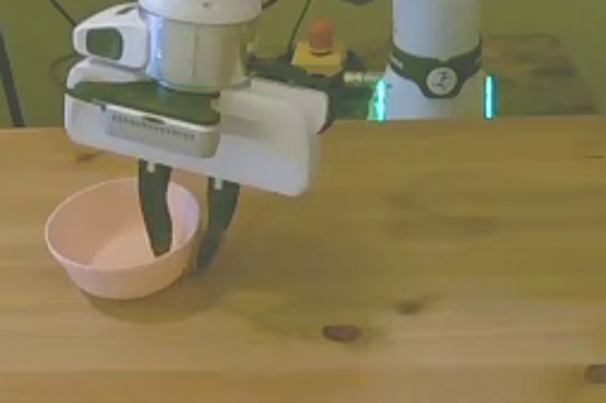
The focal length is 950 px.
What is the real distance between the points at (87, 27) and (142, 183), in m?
0.131
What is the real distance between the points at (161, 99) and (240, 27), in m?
0.090
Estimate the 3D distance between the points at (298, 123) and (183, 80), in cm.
8.6
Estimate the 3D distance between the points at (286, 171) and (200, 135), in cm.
7.0
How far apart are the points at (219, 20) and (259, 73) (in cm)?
5.6
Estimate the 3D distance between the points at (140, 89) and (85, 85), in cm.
4.3
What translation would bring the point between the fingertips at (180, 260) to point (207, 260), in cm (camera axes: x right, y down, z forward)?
2.4, -0.2, -2.2
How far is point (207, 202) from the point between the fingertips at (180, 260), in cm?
7.1
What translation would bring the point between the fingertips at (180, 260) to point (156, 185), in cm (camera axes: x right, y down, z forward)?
-1.4, -6.1, -3.7
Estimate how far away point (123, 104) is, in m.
0.712
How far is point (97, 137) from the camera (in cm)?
73.1
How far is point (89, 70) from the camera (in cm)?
69.9
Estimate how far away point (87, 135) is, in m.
0.733
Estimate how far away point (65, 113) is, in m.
0.728
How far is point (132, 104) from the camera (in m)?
0.712
